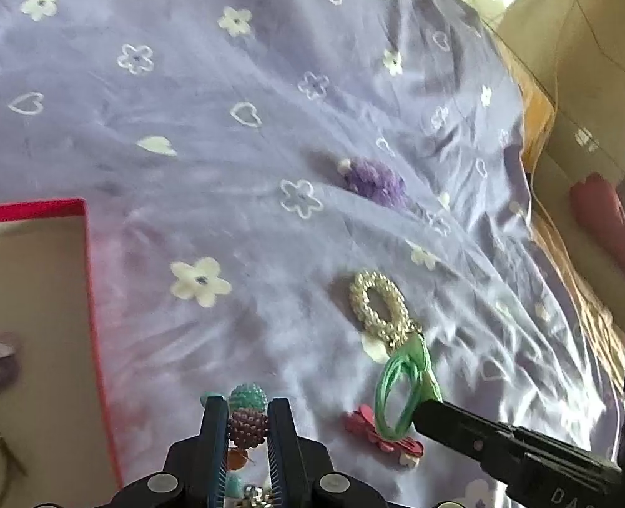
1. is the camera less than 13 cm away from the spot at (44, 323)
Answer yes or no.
No
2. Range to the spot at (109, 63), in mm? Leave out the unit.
354
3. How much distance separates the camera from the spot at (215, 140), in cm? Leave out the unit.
37.5
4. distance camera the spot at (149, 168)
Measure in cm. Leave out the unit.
30.2
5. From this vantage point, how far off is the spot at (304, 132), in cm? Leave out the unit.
47.2
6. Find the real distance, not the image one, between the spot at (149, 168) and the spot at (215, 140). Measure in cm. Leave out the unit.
9.3
